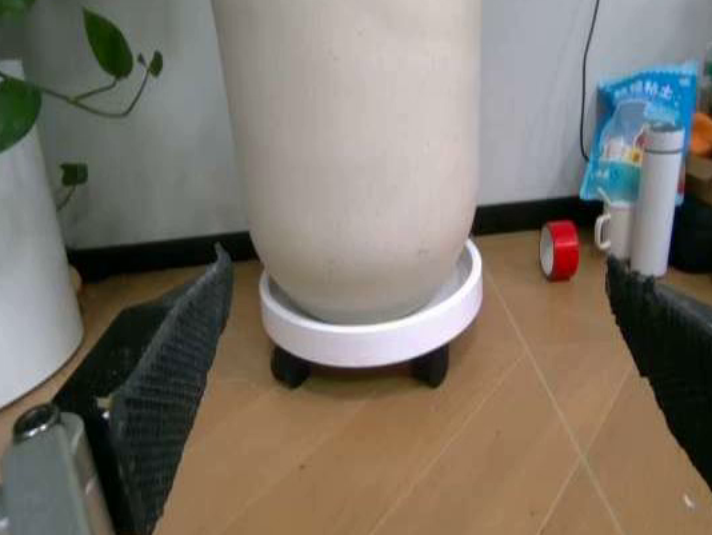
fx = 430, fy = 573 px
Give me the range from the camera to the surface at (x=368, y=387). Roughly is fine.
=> Looks like 28 inches.
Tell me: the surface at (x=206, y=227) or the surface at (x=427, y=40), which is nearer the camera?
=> The surface at (x=427, y=40) is in front.
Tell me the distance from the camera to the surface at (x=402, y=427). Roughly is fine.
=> 24 inches from the camera.
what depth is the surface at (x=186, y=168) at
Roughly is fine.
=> Around 44 inches.
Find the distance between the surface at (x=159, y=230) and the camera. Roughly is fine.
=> 46 inches from the camera.
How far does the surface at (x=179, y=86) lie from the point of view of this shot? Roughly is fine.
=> Maybe 42 inches.
